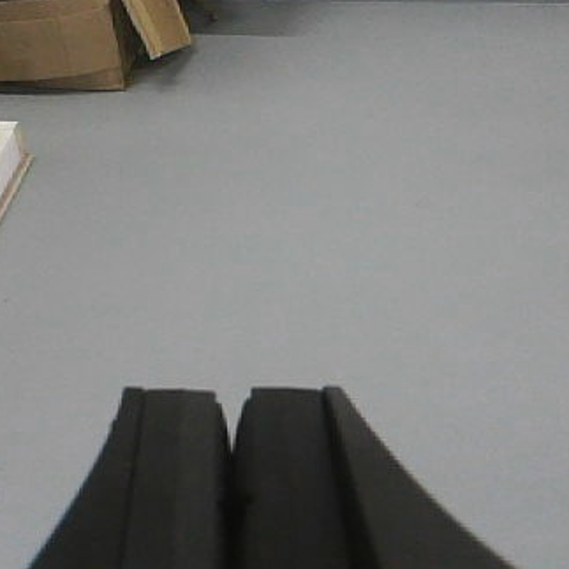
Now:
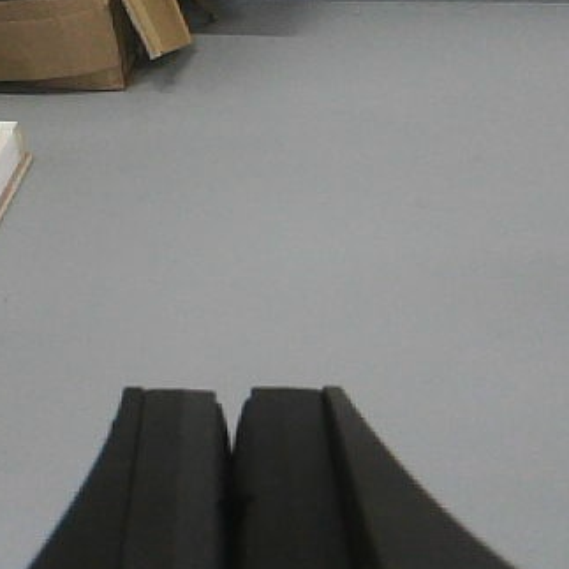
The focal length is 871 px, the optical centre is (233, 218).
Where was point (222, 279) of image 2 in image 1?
[223, 279]
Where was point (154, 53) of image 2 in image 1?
[154, 53]
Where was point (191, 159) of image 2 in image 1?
[191, 159]
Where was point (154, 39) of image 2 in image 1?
[154, 39]
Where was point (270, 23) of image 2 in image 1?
[270, 24]
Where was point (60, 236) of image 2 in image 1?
[61, 237]
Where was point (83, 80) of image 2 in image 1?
[84, 80]
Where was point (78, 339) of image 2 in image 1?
[78, 339]
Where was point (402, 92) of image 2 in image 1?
[403, 92]
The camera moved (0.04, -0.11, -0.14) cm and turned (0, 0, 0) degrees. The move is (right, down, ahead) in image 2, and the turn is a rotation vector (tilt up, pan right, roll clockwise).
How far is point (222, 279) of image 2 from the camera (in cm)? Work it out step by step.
Same point in image 1: (223, 279)
Lens distortion: small
Corrected for the turn = (223, 279) rotated by (0, 0, 0) degrees = (223, 279)
Shift in x = 223 - 222 = 1 px, too small to triangulate
Depth: about 154.3 cm
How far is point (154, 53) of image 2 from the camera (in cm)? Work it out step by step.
Same point in image 1: (154, 53)
Lens distortion: small
Corrected for the turn = (154, 53) rotated by (0, 0, 0) degrees = (154, 53)
Shift in x = 154 - 154 = 0 px, too small to triangulate
Depth: about 203.7 cm
